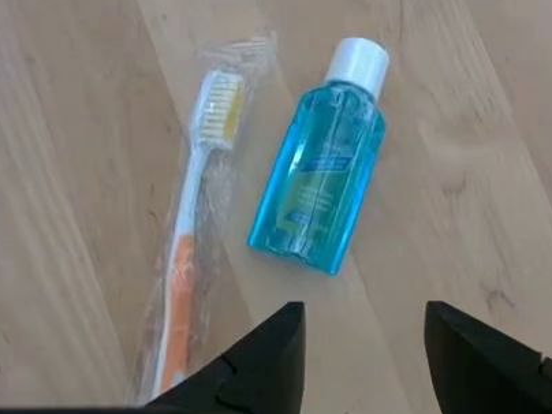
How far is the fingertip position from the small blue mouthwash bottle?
7.0 cm.
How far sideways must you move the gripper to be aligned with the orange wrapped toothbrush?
6.0 cm to the left.
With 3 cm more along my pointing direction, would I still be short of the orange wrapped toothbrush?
Yes.
